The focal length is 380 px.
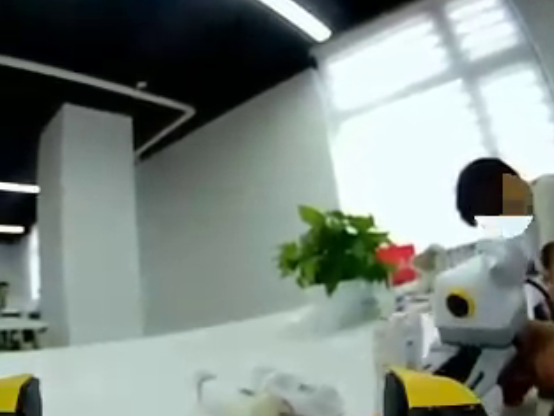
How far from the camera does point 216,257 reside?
3371mm

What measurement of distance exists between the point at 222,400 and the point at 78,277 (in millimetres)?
2651

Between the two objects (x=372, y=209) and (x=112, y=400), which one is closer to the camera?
(x=112, y=400)

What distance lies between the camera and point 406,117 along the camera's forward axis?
98.36 inches

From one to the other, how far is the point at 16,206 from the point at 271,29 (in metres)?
4.489

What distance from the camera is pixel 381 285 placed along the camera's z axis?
112.4 cm

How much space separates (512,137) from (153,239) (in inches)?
141.82

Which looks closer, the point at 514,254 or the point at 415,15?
the point at 514,254

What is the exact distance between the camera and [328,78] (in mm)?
2897

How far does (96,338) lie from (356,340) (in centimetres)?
245.8

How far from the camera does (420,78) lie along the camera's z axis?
2444mm

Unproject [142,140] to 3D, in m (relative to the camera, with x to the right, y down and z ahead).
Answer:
(-1.503, -0.768, 4.003)

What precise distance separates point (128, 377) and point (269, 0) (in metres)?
2.210

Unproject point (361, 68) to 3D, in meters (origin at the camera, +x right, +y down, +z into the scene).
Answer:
(0.688, -1.061, 2.717)

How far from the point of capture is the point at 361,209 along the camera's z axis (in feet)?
8.670

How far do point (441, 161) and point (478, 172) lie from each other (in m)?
1.245

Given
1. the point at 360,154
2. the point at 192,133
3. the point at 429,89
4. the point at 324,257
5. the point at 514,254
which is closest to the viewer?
the point at 514,254

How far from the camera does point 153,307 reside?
388.9 centimetres

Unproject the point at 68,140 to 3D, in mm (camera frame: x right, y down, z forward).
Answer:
(-1717, -571, 2740)

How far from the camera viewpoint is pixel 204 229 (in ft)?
11.535

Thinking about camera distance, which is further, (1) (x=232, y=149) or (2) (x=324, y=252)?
(1) (x=232, y=149)

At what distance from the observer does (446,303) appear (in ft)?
0.935

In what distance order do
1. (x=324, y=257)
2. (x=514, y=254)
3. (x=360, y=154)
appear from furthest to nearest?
(x=360, y=154) > (x=324, y=257) > (x=514, y=254)
